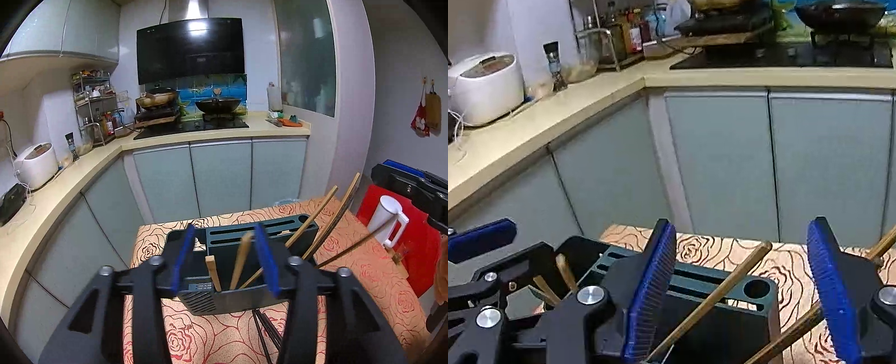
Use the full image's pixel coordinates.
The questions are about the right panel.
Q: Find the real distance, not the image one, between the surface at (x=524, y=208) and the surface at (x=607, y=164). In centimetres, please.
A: roughly 33.0 centimetres
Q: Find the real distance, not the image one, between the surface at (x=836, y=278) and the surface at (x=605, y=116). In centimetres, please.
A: roughly 103.9 centimetres
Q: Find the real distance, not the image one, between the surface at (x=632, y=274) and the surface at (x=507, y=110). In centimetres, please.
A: roughly 115.1 centimetres
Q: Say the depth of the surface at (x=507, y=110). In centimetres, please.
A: 108.3 centimetres or so.
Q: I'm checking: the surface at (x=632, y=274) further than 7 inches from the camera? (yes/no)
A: No.
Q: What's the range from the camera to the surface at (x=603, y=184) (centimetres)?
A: 110.1 centimetres, roughly.
